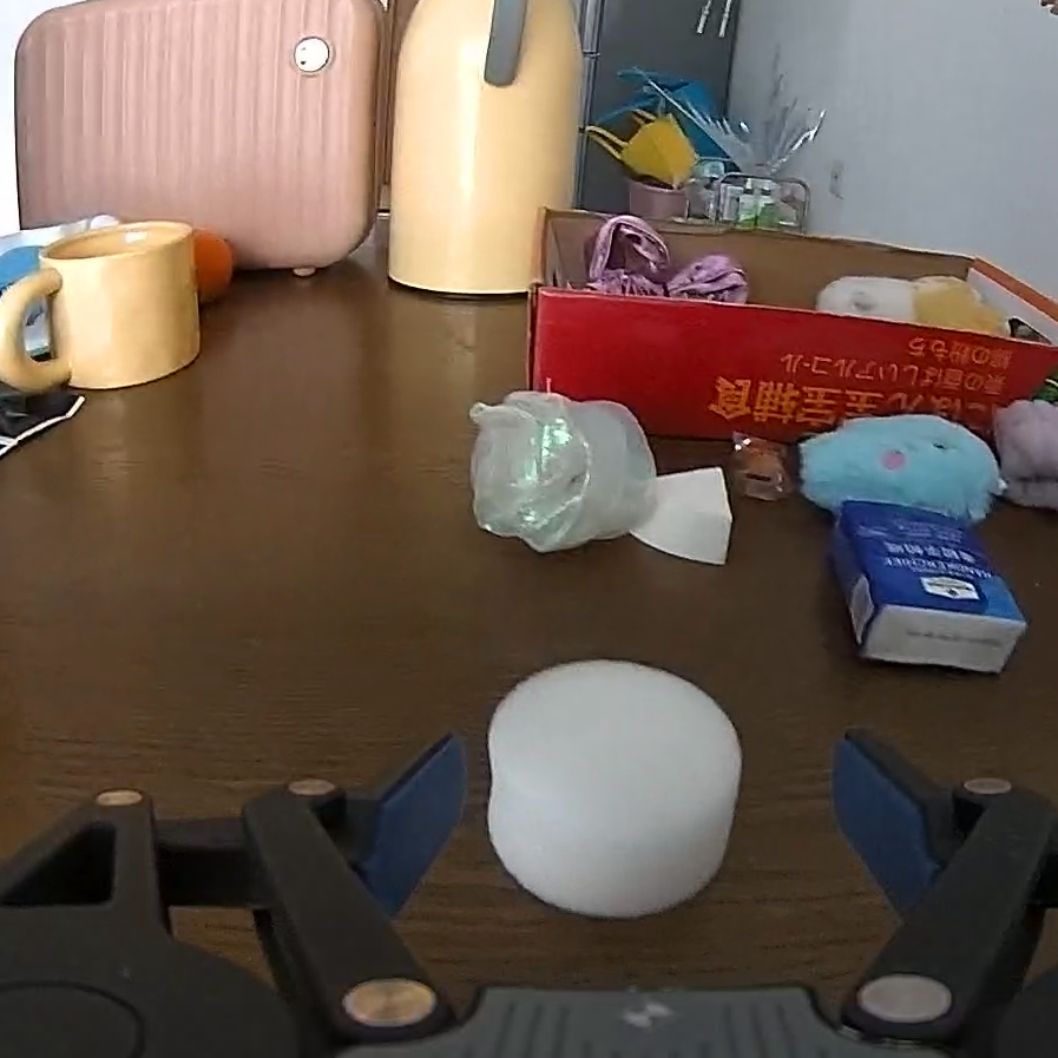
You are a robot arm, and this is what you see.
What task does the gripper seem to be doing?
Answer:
Reaching to pick up a white cylinder
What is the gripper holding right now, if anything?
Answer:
Nothing; its jaws are open
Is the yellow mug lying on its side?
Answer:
No, it's upright
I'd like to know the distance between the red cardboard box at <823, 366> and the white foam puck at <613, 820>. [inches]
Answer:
~11.0 inches
